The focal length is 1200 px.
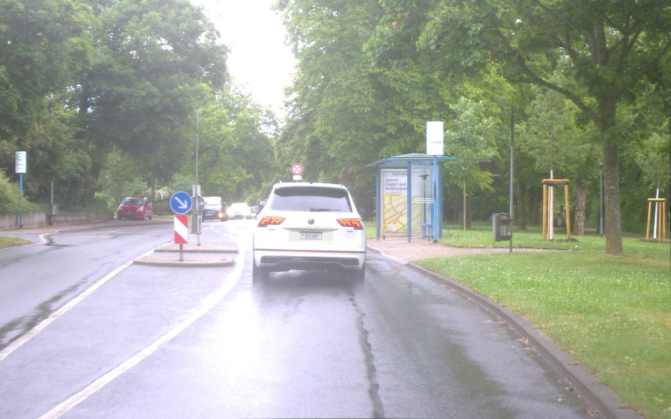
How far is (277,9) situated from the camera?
69.2 m

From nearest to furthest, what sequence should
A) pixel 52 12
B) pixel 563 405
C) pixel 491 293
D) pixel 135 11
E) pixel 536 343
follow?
pixel 563 405
pixel 536 343
pixel 491 293
pixel 52 12
pixel 135 11

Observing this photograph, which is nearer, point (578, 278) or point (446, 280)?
point (578, 278)

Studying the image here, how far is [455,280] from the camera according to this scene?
19.7 meters

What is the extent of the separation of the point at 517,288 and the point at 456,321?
249cm

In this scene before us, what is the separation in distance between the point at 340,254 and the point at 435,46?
6.32 meters

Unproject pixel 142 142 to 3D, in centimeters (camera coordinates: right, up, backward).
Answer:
(-1208, 396, -7594)

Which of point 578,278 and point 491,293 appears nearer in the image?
point 491,293

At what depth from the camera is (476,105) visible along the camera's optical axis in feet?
137

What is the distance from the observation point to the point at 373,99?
47080 mm

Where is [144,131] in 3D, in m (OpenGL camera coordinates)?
(-10.60, 4.15, -67.44)

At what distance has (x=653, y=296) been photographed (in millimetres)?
16340

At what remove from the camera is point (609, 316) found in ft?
45.2

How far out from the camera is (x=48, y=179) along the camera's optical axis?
5452 centimetres

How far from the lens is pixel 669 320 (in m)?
13.5

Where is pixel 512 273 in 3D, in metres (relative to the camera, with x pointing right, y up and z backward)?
(2.97, -1.12, -19.84)

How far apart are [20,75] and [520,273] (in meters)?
16.7

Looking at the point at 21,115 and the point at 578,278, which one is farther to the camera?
the point at 21,115

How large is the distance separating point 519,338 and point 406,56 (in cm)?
1280

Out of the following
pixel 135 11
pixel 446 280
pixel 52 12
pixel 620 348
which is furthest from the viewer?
pixel 135 11

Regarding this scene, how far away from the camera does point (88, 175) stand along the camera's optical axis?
61.0 meters

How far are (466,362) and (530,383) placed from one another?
3.92 feet

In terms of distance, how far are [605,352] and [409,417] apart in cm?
323
